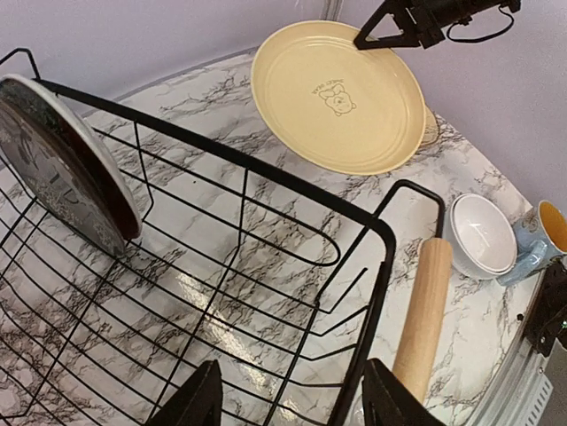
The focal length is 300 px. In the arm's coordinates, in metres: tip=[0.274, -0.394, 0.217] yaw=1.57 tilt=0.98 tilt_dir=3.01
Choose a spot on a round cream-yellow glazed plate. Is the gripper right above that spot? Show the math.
Round cream-yellow glazed plate: at (345, 106)
Where the gripper would land: (255, 380)
Gap right in the image ~ 0.080 m
Gap up in the image ~ 0.265 m
Image right, in the arm's axes = (cos(yaw), sin(yaw)) = (cos(1.57), sin(1.57)) = (0.001, 1.000)
Image up, in the arm's axes = (-sin(yaw), cos(yaw)) = (-1.000, 0.001)
Move = gap right * image right + gap up * image up = 0.080 * (0.001, 1.000) + 0.265 * (-1.000, 0.001) = (-0.265, 0.080) m
Goal = tip + move = (0.274, -0.394) + (-0.265, 0.080) = (0.009, -0.314) m
Distance to move = sqrt((-0.265)**2 + 0.080**2) = 0.277 m
Lined up (within 0.02 m)? 0.277 >= 0.02, so no
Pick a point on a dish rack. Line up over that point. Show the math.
Dish rack: at (99, 280)
Where the gripper would land: (255, 380)
Gap right in the image ~ -0.185 m
Gap up in the image ~ 0.092 m
Image right, in the arm's axes = (cos(yaw), sin(yaw)) = (cos(1.57), sin(1.57)) = (0.001, 1.000)
Image up, in the arm's axes = (-sin(yaw), cos(yaw)) = (-1.000, 0.001)
Move = gap right * image right + gap up * image up = -0.185 * (0.001, 1.000) + 0.092 * (-1.000, 0.001) = (-0.092, -0.185) m
Goal = tip + move = (0.274, -0.394) + (-0.092, -0.185) = (0.182, -0.579) m
Distance to move = sqrt((-0.092)**2 + (-0.185)**2) = 0.207 m
Lined up before moving (within 0.02 m)? 0.207 >= 0.02, so no
